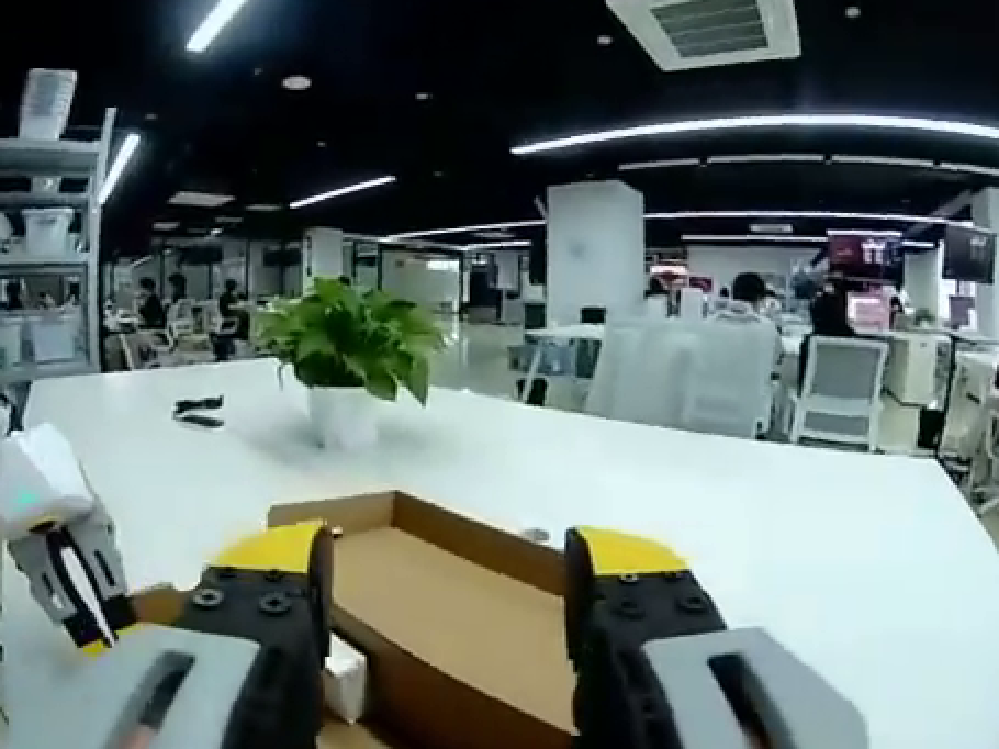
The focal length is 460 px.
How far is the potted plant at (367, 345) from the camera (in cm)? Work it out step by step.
Actual span ≈ 26.3 cm
Edge pixels: (305, 385), (424, 310)
Span in the image = √((424 - 305)² + (385 - 310)²) = 141 px
Depth = focal length · actual span / span in the image = 460 · 26.3 / 141 = 85.8 cm
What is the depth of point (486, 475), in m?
0.752
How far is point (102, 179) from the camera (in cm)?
183.7
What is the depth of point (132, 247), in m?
4.575
